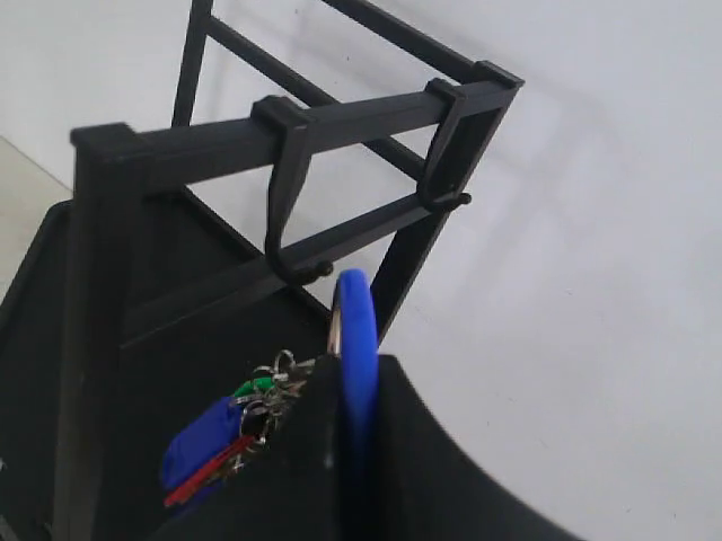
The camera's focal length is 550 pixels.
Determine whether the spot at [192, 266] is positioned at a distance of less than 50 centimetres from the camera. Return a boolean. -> True
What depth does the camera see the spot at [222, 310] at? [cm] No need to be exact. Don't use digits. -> Eighteen centimetres
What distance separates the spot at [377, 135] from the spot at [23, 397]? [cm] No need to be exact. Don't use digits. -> Twenty-four centimetres
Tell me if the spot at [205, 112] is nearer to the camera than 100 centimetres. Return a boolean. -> True
